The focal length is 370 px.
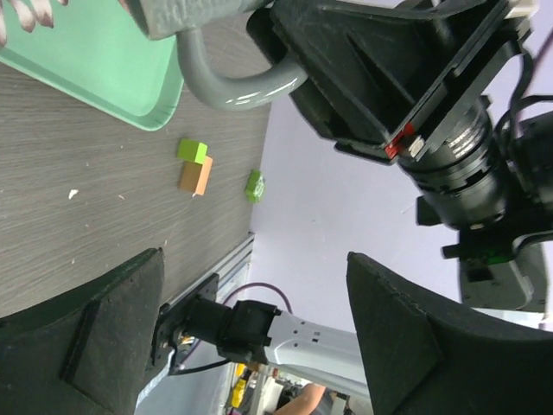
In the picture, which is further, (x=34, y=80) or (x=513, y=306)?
(x=513, y=306)

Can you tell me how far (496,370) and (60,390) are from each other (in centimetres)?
7.6

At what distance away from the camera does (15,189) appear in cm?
24.7

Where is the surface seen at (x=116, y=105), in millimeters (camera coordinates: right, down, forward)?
(-139, -88, 316)

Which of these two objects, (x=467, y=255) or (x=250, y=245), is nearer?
(x=467, y=255)

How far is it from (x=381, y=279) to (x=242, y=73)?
0.527m

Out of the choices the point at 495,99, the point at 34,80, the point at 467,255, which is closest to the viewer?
the point at 34,80

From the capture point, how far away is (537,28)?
631mm

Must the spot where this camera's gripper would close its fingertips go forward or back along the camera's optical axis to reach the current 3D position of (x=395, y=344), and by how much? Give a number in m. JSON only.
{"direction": "back", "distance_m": 0.054}

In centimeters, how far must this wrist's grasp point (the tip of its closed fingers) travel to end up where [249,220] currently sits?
66.9

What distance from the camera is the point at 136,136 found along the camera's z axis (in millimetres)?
363

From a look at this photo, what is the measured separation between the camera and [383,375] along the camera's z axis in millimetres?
104

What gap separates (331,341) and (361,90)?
0.406 meters

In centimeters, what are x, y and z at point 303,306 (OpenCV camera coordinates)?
(6.3, 23.2, 87.8)

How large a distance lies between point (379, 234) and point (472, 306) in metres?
0.494

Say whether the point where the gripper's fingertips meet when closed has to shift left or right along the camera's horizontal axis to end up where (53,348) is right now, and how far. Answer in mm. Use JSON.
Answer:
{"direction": "left", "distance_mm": 32}

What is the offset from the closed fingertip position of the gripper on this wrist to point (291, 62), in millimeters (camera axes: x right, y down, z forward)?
(16, -85, 23)

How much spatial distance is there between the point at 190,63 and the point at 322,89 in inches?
2.40

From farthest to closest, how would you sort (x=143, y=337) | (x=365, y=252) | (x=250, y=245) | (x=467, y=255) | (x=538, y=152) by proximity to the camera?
(x=250, y=245)
(x=365, y=252)
(x=467, y=255)
(x=538, y=152)
(x=143, y=337)

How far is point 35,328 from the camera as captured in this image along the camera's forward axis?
65 millimetres

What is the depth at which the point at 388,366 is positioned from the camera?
100 mm

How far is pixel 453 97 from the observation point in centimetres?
18.9

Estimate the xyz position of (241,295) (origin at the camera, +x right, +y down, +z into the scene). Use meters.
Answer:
(-0.085, 0.211, 0.897)

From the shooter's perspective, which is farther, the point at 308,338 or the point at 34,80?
the point at 308,338

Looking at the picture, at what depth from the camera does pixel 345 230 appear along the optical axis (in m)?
0.801

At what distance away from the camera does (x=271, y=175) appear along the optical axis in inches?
31.98

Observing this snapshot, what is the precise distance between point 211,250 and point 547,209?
49.0 cm
